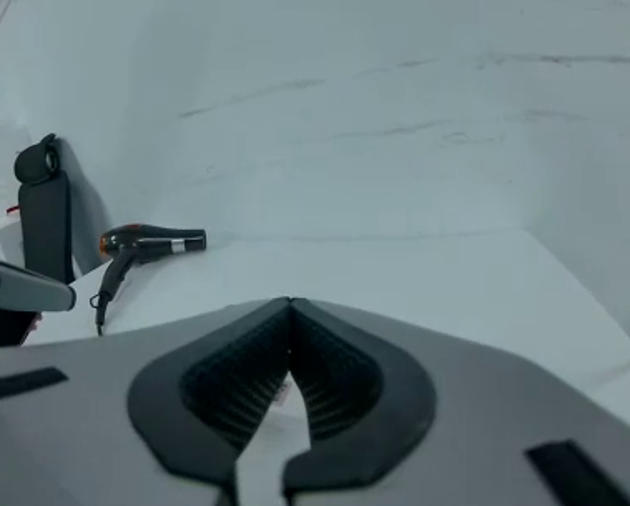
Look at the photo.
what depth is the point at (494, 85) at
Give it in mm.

308 mm

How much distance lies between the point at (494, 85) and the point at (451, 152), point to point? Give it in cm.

13.8 cm

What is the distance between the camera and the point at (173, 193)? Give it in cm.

57.4 cm

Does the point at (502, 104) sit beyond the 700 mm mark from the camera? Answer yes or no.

no

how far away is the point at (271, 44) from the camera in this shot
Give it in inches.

13.7 in

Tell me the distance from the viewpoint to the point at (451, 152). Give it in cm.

38.3 cm

